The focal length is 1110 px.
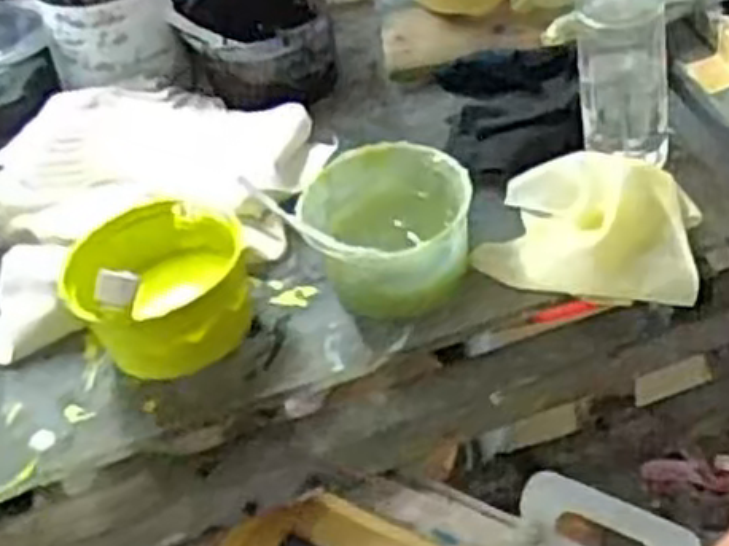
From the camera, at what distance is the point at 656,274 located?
0.754 m

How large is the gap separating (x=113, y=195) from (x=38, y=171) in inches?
2.62

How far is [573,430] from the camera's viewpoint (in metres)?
0.820

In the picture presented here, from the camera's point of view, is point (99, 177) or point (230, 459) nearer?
point (230, 459)

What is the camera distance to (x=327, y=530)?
0.807 meters

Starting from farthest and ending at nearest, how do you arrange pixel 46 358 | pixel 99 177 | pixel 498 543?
pixel 99 177 → pixel 46 358 → pixel 498 543

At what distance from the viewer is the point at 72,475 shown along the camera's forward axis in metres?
0.760

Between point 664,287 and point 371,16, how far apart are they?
0.450 metres

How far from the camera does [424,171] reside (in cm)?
80.1

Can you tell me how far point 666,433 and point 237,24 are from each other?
54.6 centimetres

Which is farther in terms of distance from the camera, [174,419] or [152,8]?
[152,8]

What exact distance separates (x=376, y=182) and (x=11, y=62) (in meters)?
0.427

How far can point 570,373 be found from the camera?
0.790m

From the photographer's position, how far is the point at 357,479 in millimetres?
800

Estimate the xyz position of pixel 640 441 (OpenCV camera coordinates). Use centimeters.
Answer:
(20.7, 12.7, 82.6)

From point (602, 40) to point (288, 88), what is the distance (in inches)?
12.15

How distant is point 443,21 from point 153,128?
270 mm

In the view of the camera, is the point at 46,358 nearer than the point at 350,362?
No

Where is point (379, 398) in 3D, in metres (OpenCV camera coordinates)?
(0.012, 0.087, 0.796)

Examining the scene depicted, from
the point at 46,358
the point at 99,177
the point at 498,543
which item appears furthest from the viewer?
the point at 99,177

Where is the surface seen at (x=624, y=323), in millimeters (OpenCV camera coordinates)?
(183, 37, 770)

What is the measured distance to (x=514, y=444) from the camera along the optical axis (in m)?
0.814

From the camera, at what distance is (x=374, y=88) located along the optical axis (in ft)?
3.295
